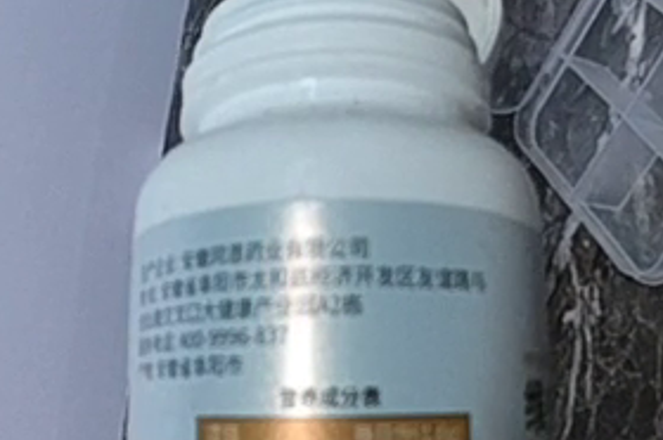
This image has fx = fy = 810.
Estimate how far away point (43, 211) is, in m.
0.509
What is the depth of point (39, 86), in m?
0.511
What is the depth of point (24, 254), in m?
0.502
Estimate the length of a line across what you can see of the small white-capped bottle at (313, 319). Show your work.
Physical span ~ 4.3 cm
Opposite edges: (131, 319), (543, 319)
Apparent span = 543 - 131 = 412 px
